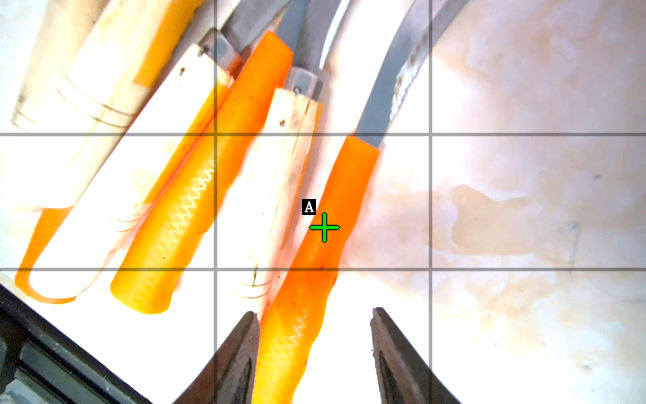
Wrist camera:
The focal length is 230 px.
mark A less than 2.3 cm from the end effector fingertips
nope
